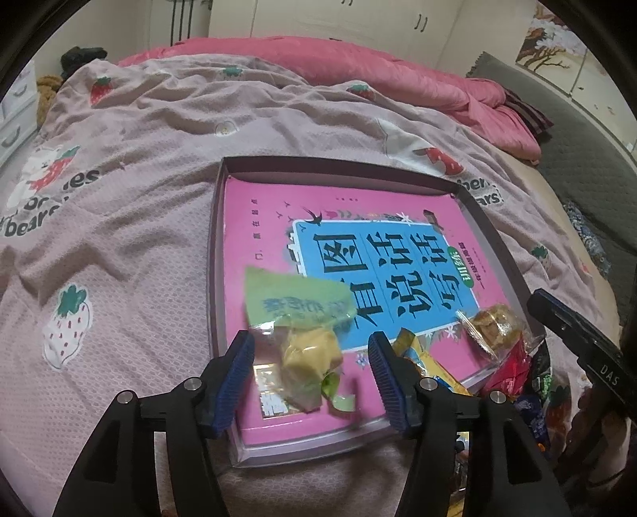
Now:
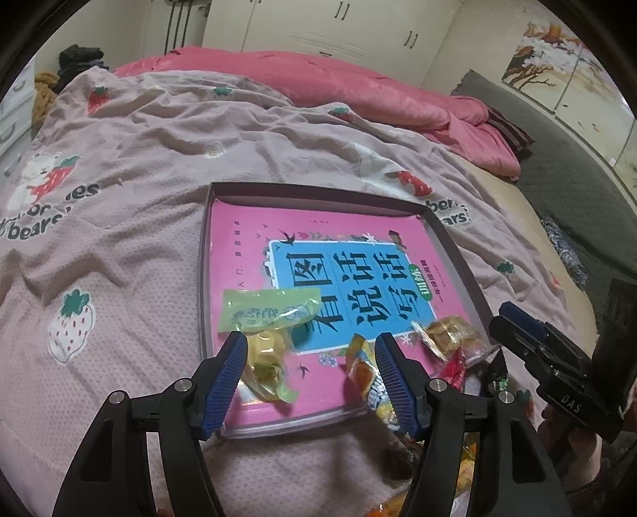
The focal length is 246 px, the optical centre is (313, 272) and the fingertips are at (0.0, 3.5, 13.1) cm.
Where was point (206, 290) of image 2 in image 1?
[218, 280]
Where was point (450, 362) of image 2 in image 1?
[510, 358]
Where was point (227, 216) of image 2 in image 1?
[243, 195]
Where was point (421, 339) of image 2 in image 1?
[467, 331]
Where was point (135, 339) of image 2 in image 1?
[135, 341]
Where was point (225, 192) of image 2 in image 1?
[240, 168]
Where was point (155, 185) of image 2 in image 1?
[160, 165]
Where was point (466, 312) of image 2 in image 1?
[508, 300]
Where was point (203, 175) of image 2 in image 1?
[214, 153]
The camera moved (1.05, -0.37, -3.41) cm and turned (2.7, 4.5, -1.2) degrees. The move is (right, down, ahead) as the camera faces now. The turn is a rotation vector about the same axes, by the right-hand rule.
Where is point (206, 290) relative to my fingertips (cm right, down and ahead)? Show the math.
Match in image 1: (218, 280)
Lens distortion: too large to triangulate
Depth ≈ 17.5 cm
Right of the camera ≈ -8.2 cm
Down from the camera ≈ 1.4 cm
Offset = (right, down, depth) - fingertips = (-8.2, 1.4, 17.5) - (0.0, 3.5, 13.1) = (-8.2, -2.1, 4.4) cm
Between the fingers? no
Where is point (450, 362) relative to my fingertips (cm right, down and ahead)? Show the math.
Match in image 1: (510, 358)
Lens distortion: too large to triangulate
Depth ≈ 14.1 cm
Right of the camera ≈ 9.4 cm
Down from the camera ≈ 6.2 cm
Offset = (right, down, depth) - fingertips = (9.4, 6.2, 14.1) - (0.0, 3.5, 13.1) = (9.4, 2.7, 1.0) cm
Between the fingers? no
